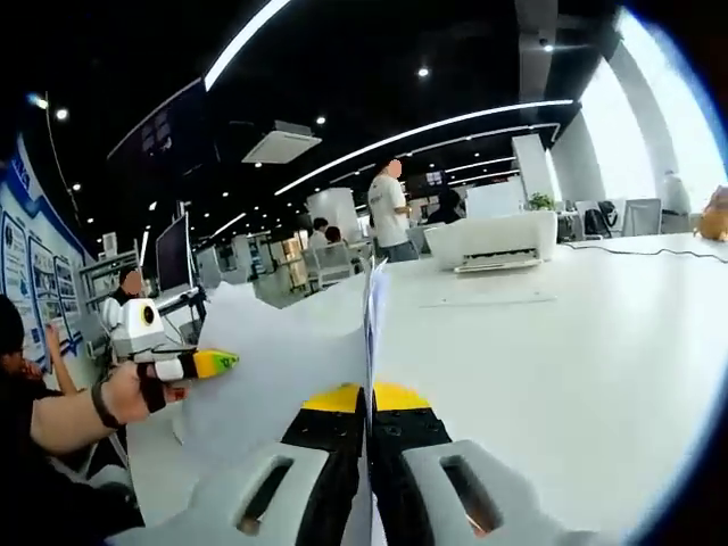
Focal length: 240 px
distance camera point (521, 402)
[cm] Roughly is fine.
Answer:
16 centimeters, roughly.
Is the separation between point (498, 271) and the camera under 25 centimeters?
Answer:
No.
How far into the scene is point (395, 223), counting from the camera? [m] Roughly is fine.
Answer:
Somewhere near 2.33 meters.
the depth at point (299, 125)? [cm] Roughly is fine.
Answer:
The depth is 288 centimeters.
